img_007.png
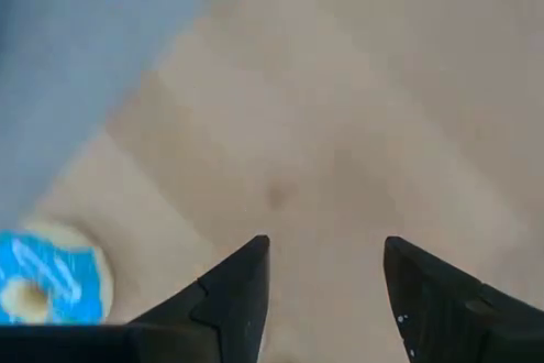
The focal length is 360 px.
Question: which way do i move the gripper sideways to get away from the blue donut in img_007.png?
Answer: right

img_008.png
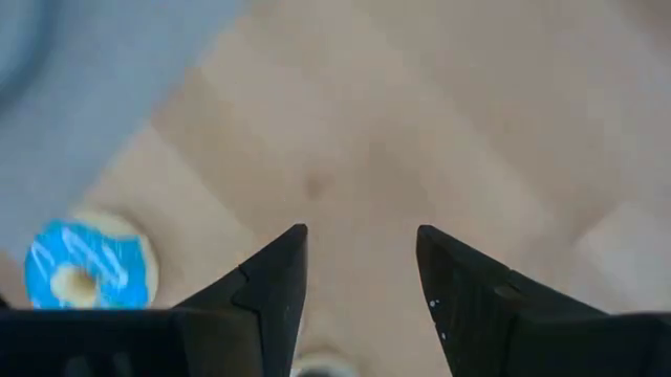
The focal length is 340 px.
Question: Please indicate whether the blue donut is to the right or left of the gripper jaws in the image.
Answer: left

